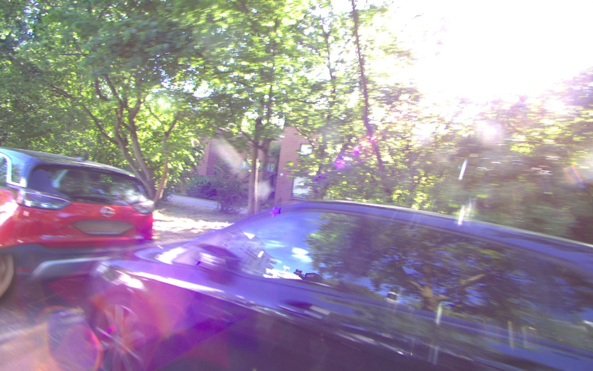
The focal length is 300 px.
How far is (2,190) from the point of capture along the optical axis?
315 centimetres

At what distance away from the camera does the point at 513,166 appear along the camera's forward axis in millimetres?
3780

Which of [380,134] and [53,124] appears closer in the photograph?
[380,134]

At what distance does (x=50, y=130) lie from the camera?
11.8 meters

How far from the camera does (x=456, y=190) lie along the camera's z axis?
14.3ft

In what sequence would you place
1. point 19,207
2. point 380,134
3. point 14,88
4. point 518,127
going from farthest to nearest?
point 14,88, point 380,134, point 518,127, point 19,207

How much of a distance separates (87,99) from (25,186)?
12.9 m

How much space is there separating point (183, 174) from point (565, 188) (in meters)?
13.1

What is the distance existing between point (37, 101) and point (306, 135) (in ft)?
34.8

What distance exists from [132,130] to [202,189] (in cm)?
1386

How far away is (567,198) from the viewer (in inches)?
148

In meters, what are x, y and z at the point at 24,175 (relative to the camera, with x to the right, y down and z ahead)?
(-2.79, -0.18, 3.10)

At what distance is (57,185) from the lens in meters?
3.22

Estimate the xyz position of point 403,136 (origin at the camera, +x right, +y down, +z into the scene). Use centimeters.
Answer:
(308, -160, 890)

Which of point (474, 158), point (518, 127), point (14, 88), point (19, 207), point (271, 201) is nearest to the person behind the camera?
point (19, 207)

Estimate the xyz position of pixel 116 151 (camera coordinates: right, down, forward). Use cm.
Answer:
(-832, -184, 1395)

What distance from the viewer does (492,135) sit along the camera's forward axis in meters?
3.97

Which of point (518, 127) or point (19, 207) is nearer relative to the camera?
point (19, 207)

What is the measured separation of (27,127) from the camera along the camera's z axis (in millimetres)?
10454

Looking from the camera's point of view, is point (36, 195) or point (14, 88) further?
point (14, 88)

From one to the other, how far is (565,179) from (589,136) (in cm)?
217

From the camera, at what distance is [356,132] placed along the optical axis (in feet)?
35.2

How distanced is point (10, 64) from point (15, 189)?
12.4 meters
